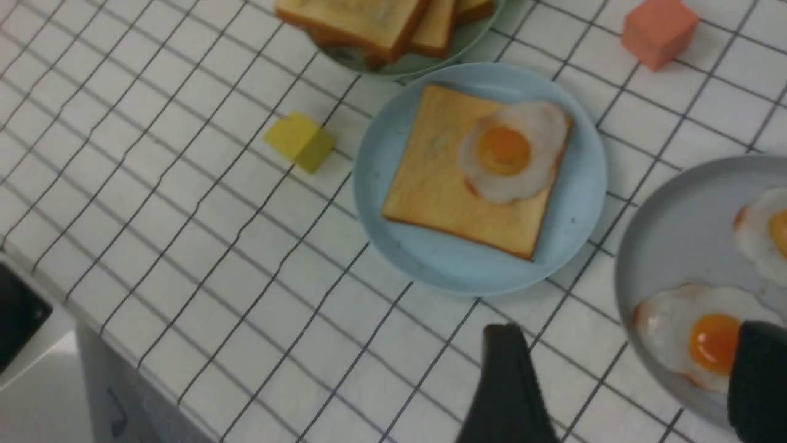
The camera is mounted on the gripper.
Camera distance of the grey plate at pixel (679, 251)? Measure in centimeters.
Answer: about 38.2 centimeters
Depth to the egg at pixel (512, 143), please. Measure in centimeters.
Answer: about 40.6 centimeters
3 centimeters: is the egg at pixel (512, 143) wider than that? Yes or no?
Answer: yes
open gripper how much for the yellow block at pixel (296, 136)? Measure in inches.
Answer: about 1.9 inches
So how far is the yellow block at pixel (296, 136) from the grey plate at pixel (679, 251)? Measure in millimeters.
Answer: about 294 millimeters
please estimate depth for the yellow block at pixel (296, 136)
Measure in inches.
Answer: about 17.5 inches
